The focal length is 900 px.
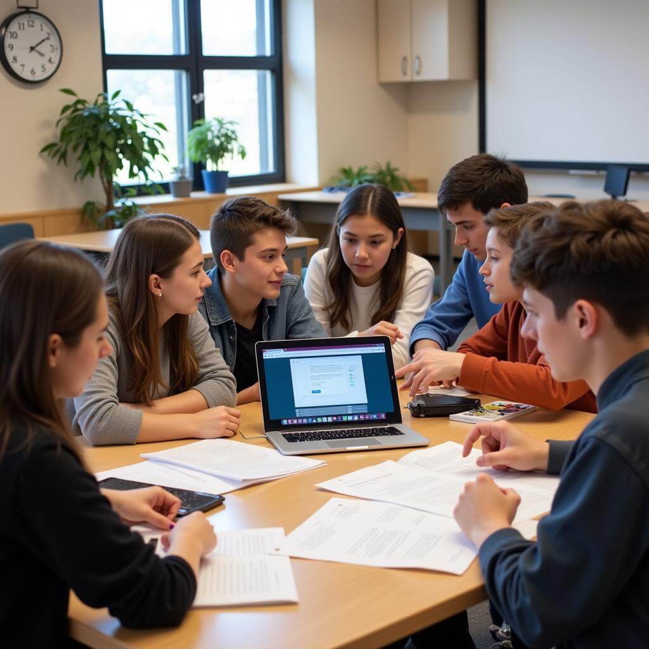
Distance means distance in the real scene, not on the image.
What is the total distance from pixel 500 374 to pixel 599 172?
4639mm

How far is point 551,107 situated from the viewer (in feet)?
21.2

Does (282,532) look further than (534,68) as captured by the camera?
No

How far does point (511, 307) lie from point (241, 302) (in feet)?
2.41

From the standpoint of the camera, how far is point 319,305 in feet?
9.72

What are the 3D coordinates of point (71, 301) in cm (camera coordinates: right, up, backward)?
(-31, 3, -112)

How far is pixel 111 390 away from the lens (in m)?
1.90

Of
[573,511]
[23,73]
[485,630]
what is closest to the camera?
[573,511]

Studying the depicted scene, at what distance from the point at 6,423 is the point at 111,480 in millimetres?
515

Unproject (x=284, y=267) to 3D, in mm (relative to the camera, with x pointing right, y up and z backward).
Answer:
(-109, 158, -2494)

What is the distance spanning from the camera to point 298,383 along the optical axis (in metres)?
1.93

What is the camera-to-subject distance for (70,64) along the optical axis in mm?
5426

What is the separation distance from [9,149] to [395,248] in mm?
3175

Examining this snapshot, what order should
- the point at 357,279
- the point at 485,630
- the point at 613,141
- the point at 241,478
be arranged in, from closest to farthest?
the point at 241,478 → the point at 485,630 → the point at 357,279 → the point at 613,141

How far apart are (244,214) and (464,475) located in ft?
3.75

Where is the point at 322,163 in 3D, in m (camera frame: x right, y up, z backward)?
(-0.01, 1.23, -6.90)

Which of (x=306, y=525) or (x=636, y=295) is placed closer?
(x=636, y=295)

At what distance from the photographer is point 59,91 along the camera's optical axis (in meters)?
5.38

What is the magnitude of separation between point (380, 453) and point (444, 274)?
431 cm

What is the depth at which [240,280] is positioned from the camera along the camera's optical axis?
2.46 meters

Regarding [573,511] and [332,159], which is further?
[332,159]

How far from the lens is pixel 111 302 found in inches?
78.4

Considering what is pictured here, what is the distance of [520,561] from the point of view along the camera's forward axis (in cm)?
112
